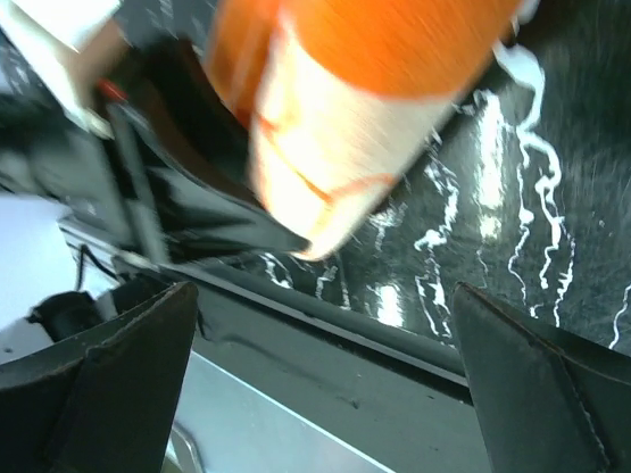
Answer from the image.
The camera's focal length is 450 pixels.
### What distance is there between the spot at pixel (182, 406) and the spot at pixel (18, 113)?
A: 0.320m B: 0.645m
B

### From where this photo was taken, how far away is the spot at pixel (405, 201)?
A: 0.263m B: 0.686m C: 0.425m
A

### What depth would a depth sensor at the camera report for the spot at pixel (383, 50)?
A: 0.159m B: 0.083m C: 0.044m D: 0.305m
A

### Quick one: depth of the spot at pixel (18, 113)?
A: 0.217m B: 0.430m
A

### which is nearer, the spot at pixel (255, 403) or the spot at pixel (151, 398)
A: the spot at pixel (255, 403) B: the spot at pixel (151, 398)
B

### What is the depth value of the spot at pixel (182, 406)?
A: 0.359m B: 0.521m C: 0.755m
C

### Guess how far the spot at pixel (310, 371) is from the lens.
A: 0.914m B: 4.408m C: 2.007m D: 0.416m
D

